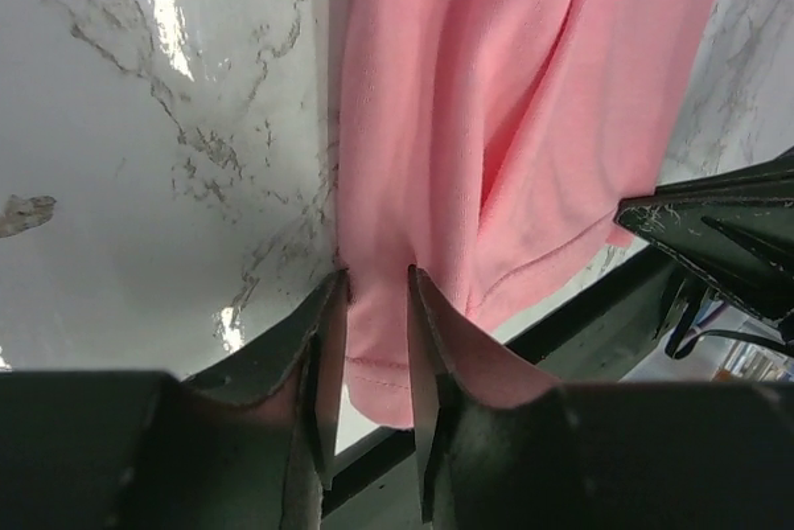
**Question:** I want to know the distance between the gripper fingertips and the pink cloth at (525, 28). (Unit: millimeters) Answer in JSON.
**Answer:** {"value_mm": 81}

